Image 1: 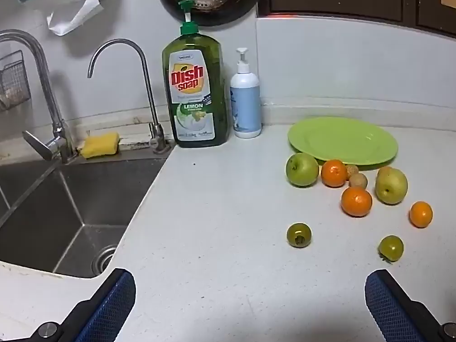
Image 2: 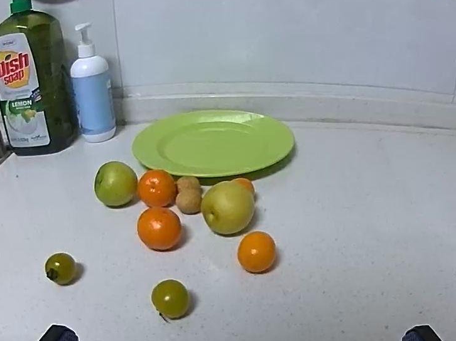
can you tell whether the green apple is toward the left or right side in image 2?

Left.

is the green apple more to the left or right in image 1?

Right.

